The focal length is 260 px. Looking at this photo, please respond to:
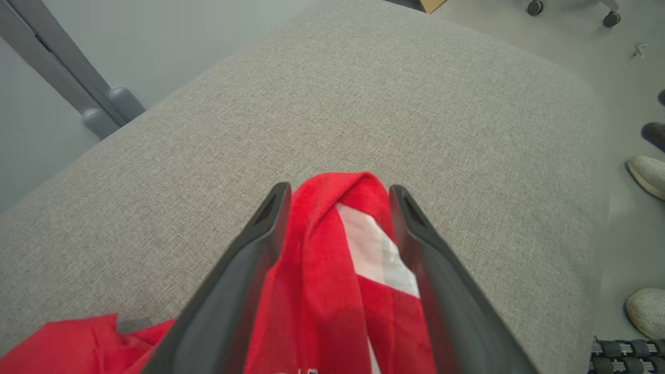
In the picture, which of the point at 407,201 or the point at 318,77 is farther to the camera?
the point at 318,77

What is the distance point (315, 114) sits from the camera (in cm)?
23.7

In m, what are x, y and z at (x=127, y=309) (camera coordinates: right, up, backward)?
(-0.125, -0.080, -0.148)

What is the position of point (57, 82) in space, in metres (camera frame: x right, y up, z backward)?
(-0.437, 0.151, -0.378)

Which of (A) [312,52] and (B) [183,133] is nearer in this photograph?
(B) [183,133]

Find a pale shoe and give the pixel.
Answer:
(646, 173)

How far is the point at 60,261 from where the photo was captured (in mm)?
160

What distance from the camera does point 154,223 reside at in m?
0.176

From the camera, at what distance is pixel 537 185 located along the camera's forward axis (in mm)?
213

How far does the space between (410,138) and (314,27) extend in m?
0.199

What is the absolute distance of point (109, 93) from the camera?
16.64 inches

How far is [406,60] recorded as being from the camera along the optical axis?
28.5cm

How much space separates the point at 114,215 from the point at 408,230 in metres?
0.205

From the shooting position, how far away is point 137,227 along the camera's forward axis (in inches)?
6.84

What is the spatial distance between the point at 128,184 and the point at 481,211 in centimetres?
27.4

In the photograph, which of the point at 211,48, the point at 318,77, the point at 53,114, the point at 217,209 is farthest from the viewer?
the point at 211,48

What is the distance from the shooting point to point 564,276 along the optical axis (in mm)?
179

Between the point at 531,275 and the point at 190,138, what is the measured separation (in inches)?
11.28
